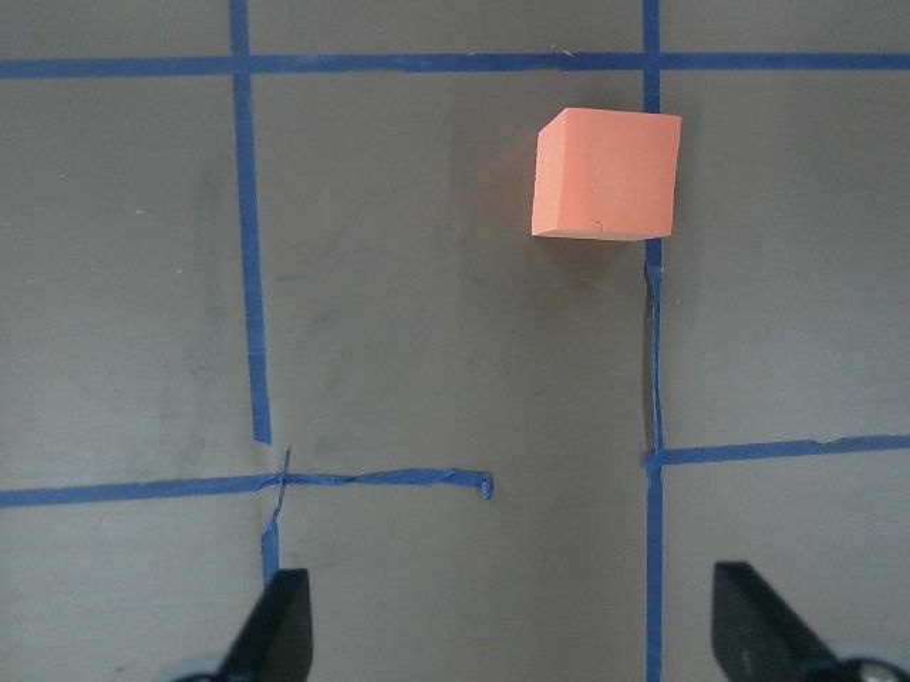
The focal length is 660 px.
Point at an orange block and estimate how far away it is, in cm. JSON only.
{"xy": [605, 181], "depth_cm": 32.8}
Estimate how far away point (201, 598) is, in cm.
39.3
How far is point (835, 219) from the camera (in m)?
0.404
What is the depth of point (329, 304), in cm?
38.2
